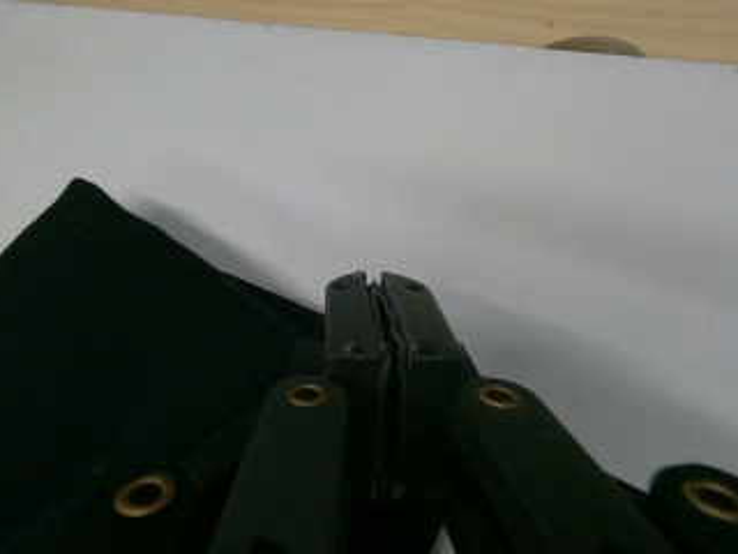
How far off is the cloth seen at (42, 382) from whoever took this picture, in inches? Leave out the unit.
6.2
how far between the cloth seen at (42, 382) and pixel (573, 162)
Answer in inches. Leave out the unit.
7.4
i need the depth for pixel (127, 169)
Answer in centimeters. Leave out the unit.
22.1
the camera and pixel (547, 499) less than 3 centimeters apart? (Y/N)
N
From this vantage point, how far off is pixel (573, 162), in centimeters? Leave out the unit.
16.5
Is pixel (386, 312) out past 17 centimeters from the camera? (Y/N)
N
